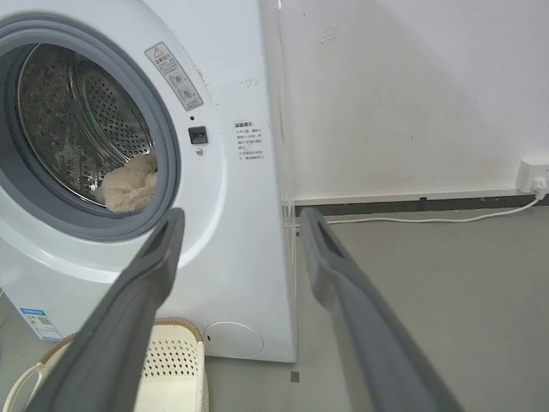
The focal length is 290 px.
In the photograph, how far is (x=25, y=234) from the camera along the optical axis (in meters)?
0.476

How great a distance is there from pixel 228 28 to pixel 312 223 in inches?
10.33

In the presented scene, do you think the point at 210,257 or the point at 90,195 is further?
the point at 90,195

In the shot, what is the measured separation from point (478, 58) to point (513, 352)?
66.8cm

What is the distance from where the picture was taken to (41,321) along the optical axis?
0.587 metres

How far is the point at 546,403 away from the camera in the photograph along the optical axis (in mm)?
508

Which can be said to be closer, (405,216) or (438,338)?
(438,338)

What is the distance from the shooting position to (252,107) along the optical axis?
0.320m

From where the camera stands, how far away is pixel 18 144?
44.8 cm

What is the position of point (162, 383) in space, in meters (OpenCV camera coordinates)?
(-0.225, 0.358, 0.563)

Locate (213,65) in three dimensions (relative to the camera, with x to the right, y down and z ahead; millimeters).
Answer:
(-65, -149, 300)

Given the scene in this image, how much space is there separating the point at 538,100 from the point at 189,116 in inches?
36.48

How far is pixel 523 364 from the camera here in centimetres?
56.9

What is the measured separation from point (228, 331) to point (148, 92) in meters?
0.424

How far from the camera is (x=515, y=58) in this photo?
76.4 cm

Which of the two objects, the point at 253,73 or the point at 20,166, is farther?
the point at 20,166

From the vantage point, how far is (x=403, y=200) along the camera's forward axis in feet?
3.185
